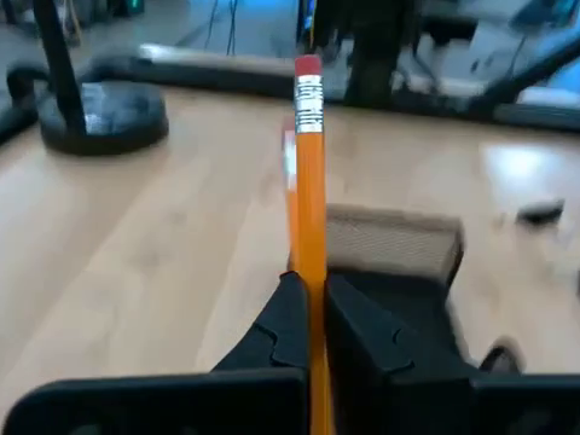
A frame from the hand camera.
Relative to the camera, is the surface at [504, 296] farther off than the orange pencil seen at [309, 207]?
Answer:
Yes.
How much deeper does the surface at [237, 81] sit in the image than the surface at [425, 411]? A rough figure will do.
Answer:
477 mm.
How far does the surface at [467, 250] lie from the point of view of this shot? A rough figure will do.
Answer:
303 mm.
